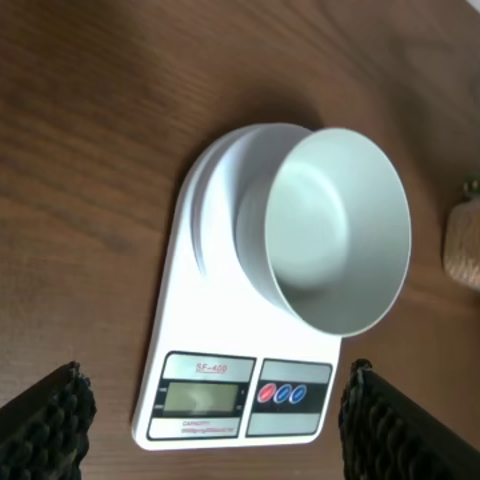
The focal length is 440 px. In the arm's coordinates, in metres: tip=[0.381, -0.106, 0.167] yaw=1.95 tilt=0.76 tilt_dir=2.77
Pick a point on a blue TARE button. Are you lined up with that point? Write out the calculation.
Blue TARE button: at (299, 392)
Going straight down, the gripper lands at: (47, 318)
Offset right in the image ≈ 0.171 m
Offset up in the image ≈ -0.059 m
Image right, in the arm's axes = (cos(yaw), sin(yaw)) = (cos(1.95), sin(1.95)) = (-0.370, 0.929)
Image up, in the arm's axes = (-sin(yaw), cos(yaw)) = (-0.929, -0.370)
Move = offset right × image right + offset up × image up = 0.171 × (-0.370, 0.929) + (-0.059) × (-0.929, -0.370) = (-0.008, 0.181) m
Target = tip + move = (0.381, -0.106) + (-0.008, 0.181) = (0.373, 0.075) m
Distance to move = √((-0.008)² + 0.181²) = 0.181 m
Lined up (within 0.02 m)? 0.181 ≥ 0.02, so no
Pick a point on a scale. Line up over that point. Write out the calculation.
Scale: at (236, 387)
Going straight down, the gripper lands at: (47, 318)
Offset right in the image ≈ 0.115 m
Offset up in the image ≈ -0.048 m
Image right, in the arm's axes = (cos(yaw), sin(yaw)) = (cos(1.95), sin(1.95)) = (-0.370, 0.929)
Image up, in the arm's axes = (-sin(yaw), cos(yaw)) = (-0.929, -0.370)
Move = offset right × image right + offset up × image up = 0.115 × (-0.370, 0.929) + (-0.048) × (-0.929, -0.370) = (0.002, 0.125) m
Target = tip + move = (0.381, -0.106) + (0.002, 0.125) = (0.383, 0.019) m
Distance to move = √(0.002² + 0.125²) = 0.125 m
Already lined up (within 0.02 m)? 0.125 ≥ 0.02, so no
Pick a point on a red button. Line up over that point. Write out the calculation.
Red button: at (266, 394)
Going straight down, the gripper lands at: (47, 318)
Offset right in the image ≈ 0.140 m
Offset up in the image ≈ -0.056 m
Image right, in the arm's axes = (cos(yaw), sin(yaw)) = (cos(1.95), sin(1.95)) = (-0.370, 0.929)
Image up, in the arm's axes = (-sin(yaw), cos(yaw)) = (-0.929, -0.370)
Move = offset right × image right + offset up × image up = 0.140 × (-0.370, 0.929) + (-0.056) × (-0.929, -0.370) = (0.000, 0.151) m
Target = tip + move = (0.381, -0.106) + (0.000, 0.151) = (0.381, 0.045) m
Distance to move = √(0.000² + 0.151²) = 0.151 m
Already lined up (within 0.02 m)? 0.151 ≥ 0.02, so no
